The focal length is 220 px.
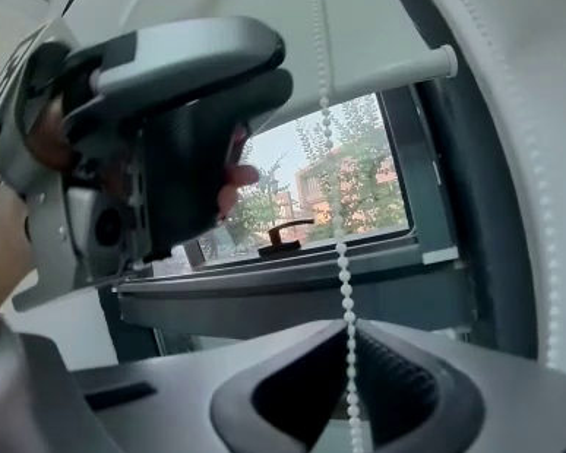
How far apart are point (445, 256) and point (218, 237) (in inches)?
24.01

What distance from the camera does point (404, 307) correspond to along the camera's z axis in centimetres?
18.9

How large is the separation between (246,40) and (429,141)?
0.172 meters

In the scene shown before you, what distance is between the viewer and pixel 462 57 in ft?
0.360

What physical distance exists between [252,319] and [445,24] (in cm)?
39.3

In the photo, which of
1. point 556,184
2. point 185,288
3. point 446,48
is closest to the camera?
point 556,184

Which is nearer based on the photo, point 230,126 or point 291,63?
point 230,126

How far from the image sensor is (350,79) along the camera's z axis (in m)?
0.140

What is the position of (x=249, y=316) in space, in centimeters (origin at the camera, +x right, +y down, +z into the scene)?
(-4.8, 11.8, 29.4)

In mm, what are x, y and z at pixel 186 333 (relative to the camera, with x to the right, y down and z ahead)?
(-175, 185, 379)

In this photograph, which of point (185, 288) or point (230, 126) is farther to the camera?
point (185, 288)

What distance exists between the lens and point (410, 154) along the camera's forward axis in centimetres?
17.0

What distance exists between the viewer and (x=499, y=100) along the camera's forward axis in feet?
0.285

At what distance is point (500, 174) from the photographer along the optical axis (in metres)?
0.101

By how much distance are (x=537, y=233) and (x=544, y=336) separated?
8.0 centimetres

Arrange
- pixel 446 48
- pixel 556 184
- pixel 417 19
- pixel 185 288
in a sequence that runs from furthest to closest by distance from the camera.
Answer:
1. pixel 185 288
2. pixel 417 19
3. pixel 446 48
4. pixel 556 184

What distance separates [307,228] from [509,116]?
433 millimetres

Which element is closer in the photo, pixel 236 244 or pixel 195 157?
pixel 195 157

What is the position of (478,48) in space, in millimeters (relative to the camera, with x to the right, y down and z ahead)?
(129, -130, 87)

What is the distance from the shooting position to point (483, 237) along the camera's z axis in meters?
0.111

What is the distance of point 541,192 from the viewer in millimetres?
69

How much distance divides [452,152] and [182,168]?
19.2 cm

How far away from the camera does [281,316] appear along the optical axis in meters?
0.266
